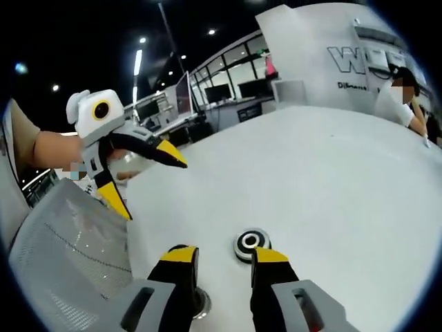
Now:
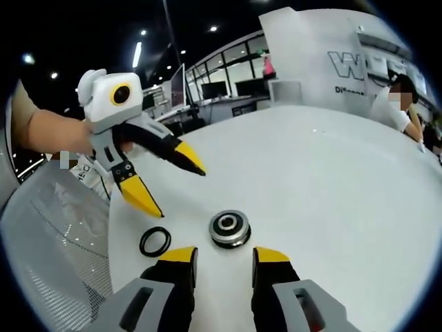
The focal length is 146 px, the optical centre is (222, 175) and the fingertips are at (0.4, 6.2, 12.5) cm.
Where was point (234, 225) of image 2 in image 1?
[256, 242]
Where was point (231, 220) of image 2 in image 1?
[253, 238]
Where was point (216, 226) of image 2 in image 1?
[240, 244]
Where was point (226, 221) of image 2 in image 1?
[249, 240]
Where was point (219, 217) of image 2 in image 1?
[243, 235]
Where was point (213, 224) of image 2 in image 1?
[237, 241]
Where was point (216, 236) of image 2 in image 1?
[239, 252]
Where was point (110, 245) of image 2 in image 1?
[131, 259]
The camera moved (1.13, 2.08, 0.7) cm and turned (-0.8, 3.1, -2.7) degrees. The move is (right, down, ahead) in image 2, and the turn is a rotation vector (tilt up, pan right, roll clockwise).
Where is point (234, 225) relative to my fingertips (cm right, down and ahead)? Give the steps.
In image 1: (256, 242)
Lens distortion: too large to triangulate
Depth ≈ 13.9 cm
Right of the camera = (x − centre x) × depth ÷ focal length = (234 − 222) × 13.9 ÷ 146 = 1.1 cm
Down from the camera = (y − centre y) × depth ÷ focal length = (225 − 175) × 13.9 ÷ 146 = 4.8 cm
Offset = (right, down, depth) − fingertips = (1.1, 4.8, 13.9) − (0.4, 6.2, 12.5) = (0.7, -1.4, 1.4) cm
Would closing now pinch that exact spot? maybe
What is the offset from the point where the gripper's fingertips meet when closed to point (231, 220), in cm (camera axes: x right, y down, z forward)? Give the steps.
In image 1: (253, 238)
Lens distortion: too large to triangulate
Depth ≈ 14.7 cm
Right of the camera = (x − centre x) × depth ÷ focal length = (231 − 222) × 14.7 ÷ 146 = 0.9 cm
Down from the camera = (y − centre y) × depth ÷ focal length = (220 − 175) × 14.7 ÷ 146 = 4.5 cm
Offset = (right, down, depth) − fingertips = (0.9, 4.5, 14.7) − (0.4, 6.2, 12.5) = (0.5, -1.7, 2.2) cm
Would closing now pinch that exact spot? no
